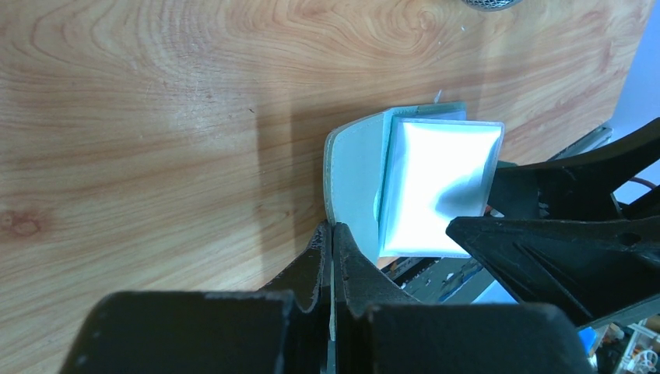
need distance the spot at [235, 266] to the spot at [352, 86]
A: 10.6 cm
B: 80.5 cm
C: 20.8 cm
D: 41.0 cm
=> A: 10.6 cm
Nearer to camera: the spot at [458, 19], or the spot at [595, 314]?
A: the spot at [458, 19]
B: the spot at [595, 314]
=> B: the spot at [595, 314]
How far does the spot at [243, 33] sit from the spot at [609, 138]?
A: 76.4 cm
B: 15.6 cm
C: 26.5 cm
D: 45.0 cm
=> A: 76.4 cm
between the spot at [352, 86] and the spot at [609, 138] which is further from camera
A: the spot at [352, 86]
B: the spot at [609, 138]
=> B: the spot at [609, 138]
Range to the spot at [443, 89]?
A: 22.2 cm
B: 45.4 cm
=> A: 22.2 cm
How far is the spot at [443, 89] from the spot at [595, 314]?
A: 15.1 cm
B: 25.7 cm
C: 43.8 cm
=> A: 15.1 cm
